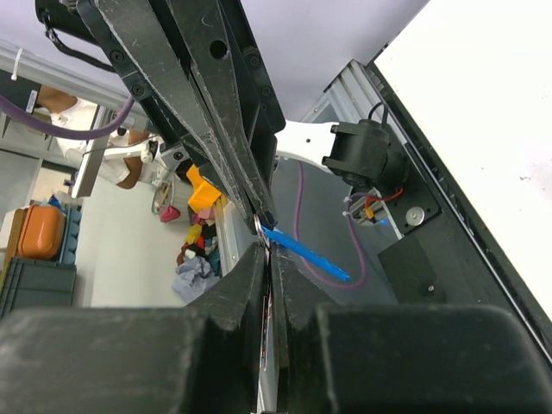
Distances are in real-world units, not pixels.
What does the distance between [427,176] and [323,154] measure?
0.168 meters

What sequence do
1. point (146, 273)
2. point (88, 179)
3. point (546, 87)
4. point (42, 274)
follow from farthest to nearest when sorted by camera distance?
point (146, 273) → point (42, 274) → point (88, 179) → point (546, 87)

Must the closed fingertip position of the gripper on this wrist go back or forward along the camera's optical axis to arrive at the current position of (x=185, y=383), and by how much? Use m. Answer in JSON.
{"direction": "back", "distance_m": 0.116}

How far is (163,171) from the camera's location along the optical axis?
1.401 meters

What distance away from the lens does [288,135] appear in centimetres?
50.3

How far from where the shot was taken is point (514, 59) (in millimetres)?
452

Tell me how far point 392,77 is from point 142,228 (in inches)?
94.19

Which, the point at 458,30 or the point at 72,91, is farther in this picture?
the point at 72,91

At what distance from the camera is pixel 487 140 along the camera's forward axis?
457 mm

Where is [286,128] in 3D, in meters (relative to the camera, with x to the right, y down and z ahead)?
(0.019, -0.114, 0.505)

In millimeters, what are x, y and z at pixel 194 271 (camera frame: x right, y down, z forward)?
(-558, 458, 2378)

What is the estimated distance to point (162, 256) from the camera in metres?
2.565

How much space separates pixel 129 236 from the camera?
2523 mm

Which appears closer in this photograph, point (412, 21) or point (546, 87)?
point (546, 87)

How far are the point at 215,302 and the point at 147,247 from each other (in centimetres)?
265.1

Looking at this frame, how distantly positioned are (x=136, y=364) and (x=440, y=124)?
575 mm

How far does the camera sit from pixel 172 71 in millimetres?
150

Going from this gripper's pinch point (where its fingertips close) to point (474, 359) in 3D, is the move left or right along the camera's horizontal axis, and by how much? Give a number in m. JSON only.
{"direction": "right", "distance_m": 0.021}

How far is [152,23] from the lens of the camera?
5.80 inches

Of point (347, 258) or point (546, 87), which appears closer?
point (546, 87)

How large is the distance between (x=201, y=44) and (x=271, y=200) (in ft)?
0.248

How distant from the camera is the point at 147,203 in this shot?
280.1cm

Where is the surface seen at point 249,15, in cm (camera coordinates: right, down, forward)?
(-4.3, -33.6, 59.6)

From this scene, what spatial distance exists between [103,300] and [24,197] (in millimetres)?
1137

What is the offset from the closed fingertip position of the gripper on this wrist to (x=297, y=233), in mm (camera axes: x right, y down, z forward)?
(53, 39, 571)

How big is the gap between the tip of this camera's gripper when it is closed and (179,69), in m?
0.089

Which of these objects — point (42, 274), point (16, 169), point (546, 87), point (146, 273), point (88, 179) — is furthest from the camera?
point (16, 169)
